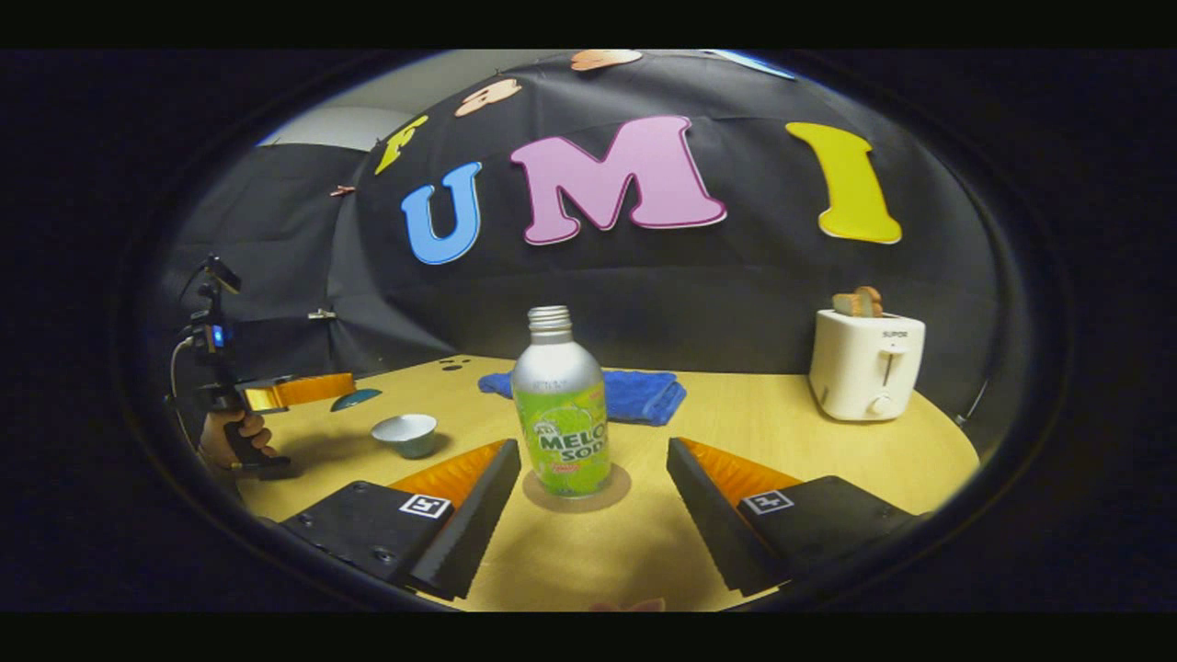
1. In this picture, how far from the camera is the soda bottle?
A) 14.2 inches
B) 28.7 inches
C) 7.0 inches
C) 7.0 inches
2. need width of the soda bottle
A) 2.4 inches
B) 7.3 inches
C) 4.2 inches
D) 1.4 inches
A) 2.4 inches
